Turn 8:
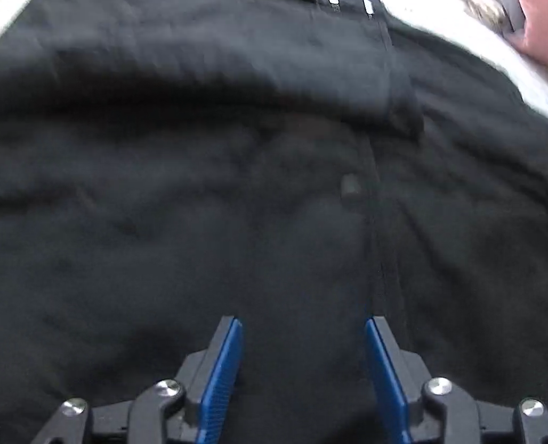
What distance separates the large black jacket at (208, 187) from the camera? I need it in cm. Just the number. 16.2
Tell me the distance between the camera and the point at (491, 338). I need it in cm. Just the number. 14.9
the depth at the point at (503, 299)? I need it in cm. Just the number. 16.3
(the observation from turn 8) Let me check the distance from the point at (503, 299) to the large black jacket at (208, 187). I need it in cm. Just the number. 18.3
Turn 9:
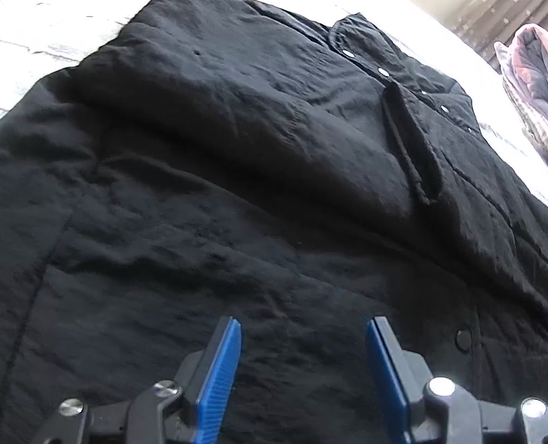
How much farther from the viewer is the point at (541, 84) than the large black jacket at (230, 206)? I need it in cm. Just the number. 55.3
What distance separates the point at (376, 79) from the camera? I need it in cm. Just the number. 29.4
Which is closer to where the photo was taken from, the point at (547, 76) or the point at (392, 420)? point at (392, 420)
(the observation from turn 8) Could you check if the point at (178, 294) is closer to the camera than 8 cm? Nope
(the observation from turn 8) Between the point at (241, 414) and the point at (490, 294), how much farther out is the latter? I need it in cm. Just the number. 5.0
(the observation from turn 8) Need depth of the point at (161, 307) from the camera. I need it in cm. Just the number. 12.9
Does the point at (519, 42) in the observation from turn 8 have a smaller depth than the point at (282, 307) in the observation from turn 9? Nope
